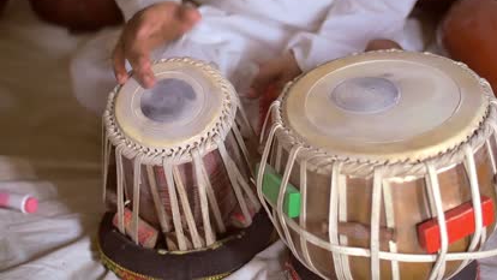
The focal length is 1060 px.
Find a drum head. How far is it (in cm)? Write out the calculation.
Location: (385, 106)
Edges: (282, 111), (486, 101)
Apparent span = √((486 − 282)² + (111 − 101)²) = 204 px
Real span ≈ 21.6 cm
Depth = focal length × real span ÷ apparent span = 1060 × 21.6 ÷ 204 = 112.2 cm
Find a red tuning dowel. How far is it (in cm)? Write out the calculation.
Location: (454, 225)
Edges: (419, 242), (492, 206)
Apparent span = √((492 − 419)² + (242 − 206)²) = 81 px
Real span ≈ 8.4 cm
Depth = focal length × real span ÷ apparent span = 1060 × 8.4 ÷ 81 = 109.9 cm
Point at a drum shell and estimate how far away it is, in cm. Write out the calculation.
Location: (187, 183)
Edges: (107, 200), (247, 177)
Apparent span = √((247 − 107)² + (200 − 177)²) = 142 px
Real span ≈ 17.0 cm
Depth = focal length × real span ÷ apparent span = 1060 × 17.0 ÷ 142 = 126.9 cm
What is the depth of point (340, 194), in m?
1.097
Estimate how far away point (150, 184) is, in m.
1.239
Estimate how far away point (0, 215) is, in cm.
140.7
